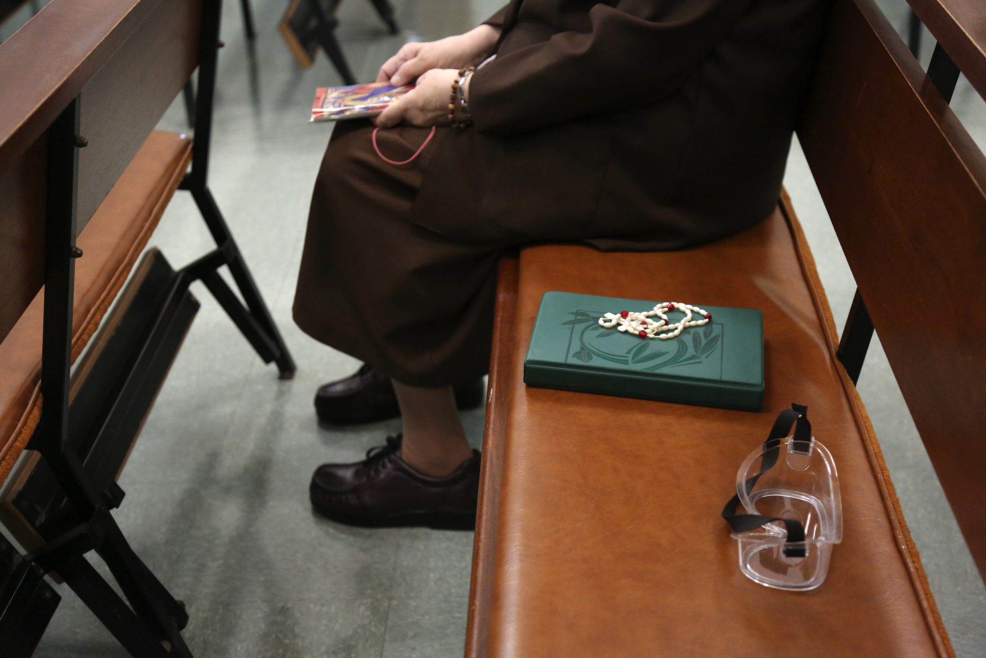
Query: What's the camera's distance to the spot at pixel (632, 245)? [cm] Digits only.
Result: 154
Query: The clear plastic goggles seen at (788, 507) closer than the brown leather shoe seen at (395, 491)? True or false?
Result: true
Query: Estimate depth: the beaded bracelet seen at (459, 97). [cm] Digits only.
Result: 156
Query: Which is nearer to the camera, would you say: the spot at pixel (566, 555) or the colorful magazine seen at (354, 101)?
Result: spot at pixel (566, 555)
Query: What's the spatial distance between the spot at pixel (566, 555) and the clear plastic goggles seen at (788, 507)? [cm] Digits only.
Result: 23
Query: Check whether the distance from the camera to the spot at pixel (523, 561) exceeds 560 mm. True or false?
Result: true
